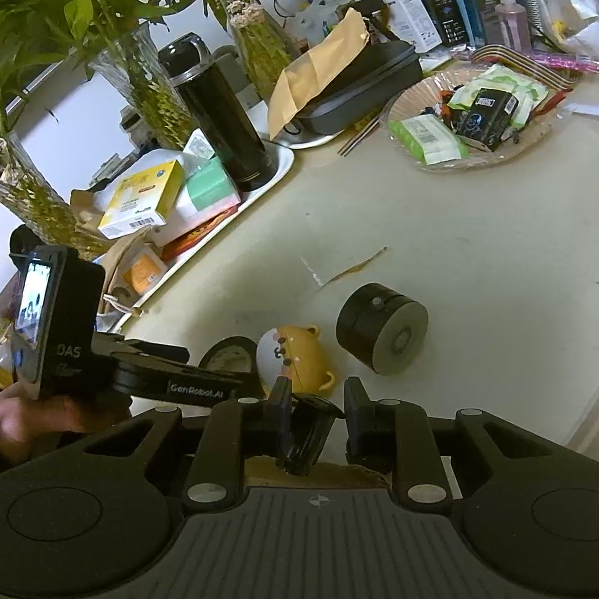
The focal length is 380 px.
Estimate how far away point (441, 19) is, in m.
0.514
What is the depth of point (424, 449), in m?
0.071
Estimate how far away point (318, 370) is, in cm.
27.4
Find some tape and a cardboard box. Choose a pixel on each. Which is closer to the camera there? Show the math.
Tape: at (382, 327), depth ≈ 23.9 cm
Cardboard box: at (143, 198), depth ≈ 44.1 cm
Comparison: 23.9 < 44.1
Closer: tape
